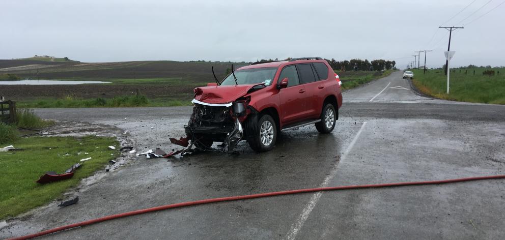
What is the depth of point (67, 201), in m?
5.234
